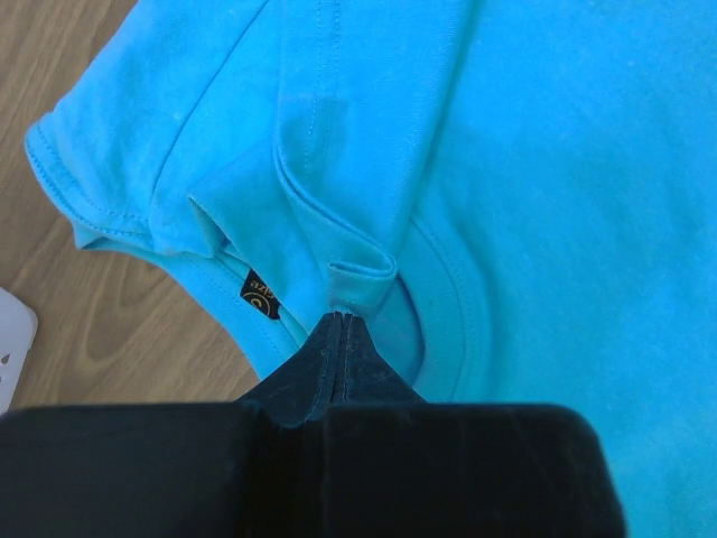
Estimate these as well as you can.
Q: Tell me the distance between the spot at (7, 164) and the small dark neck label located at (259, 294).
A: approx. 149 mm
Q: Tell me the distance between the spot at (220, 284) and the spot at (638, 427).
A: approx. 160 mm
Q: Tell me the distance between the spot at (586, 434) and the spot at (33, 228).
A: approx. 250 mm
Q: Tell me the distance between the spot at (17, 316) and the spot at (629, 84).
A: approx. 262 mm
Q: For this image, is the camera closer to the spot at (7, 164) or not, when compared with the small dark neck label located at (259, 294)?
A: no
